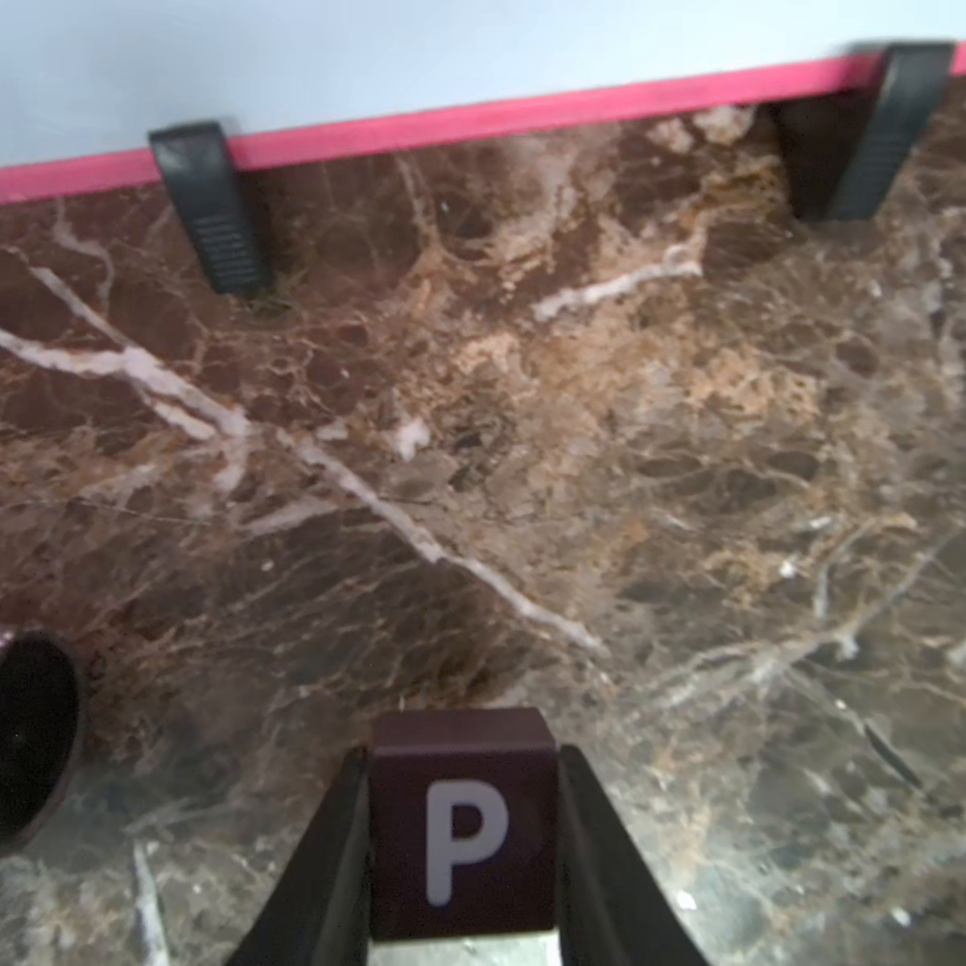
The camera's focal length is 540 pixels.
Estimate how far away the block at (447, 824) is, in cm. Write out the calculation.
Actual span: about 2.7 cm
Edges: (370, 826), (556, 823)
Span in the image = sqrt((556 - 370)^2 + (826 - 823)^2) = 186 px
Distance from the camera = focal length * actual span / span in the image = 540 * 2.7 / 186 = 7.8 cm
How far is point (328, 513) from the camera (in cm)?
12.2
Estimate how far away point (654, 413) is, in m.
0.125
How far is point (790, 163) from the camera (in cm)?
13.1
